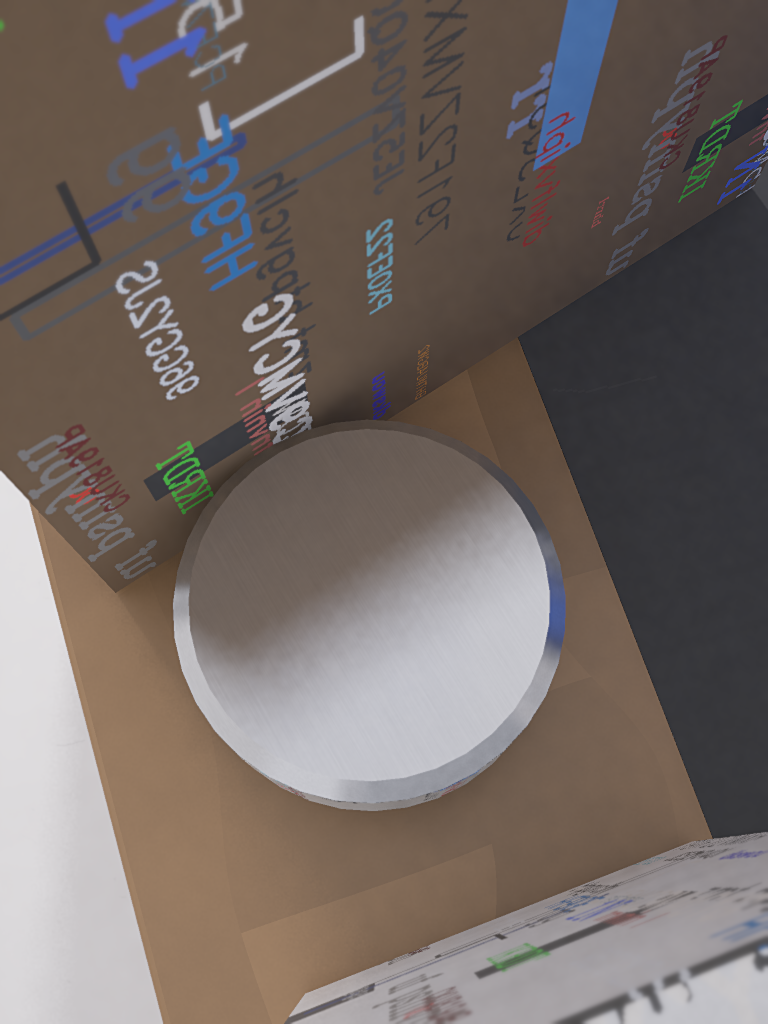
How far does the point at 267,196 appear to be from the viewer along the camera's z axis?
169 millimetres

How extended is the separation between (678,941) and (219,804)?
15.8 cm

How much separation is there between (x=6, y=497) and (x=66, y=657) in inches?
6.37

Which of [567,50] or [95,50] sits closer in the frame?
[95,50]

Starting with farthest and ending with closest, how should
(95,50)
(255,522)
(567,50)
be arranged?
(255,522), (567,50), (95,50)

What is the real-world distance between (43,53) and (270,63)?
0.03 meters

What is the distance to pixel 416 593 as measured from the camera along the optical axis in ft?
0.77

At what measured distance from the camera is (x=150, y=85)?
5.30 inches

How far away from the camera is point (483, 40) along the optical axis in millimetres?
169

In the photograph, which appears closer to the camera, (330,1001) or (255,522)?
(330,1001)

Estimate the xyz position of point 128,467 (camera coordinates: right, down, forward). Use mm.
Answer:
(-51, -9, 217)

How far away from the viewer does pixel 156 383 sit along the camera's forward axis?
19.6 centimetres

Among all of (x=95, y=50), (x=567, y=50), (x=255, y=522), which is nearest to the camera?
(x=95, y=50)

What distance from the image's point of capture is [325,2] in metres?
0.14

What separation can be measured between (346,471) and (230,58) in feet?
0.38

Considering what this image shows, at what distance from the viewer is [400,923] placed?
24.5cm

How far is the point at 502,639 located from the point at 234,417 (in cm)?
7.3

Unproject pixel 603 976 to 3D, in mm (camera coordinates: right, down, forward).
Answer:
(22, 47, 110)

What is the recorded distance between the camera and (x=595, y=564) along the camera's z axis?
0.892ft

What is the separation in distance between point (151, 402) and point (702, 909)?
0.13m

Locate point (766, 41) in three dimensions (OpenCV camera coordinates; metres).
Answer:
(0.081, -0.099, 0.231)

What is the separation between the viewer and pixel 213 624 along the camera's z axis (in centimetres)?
23.2
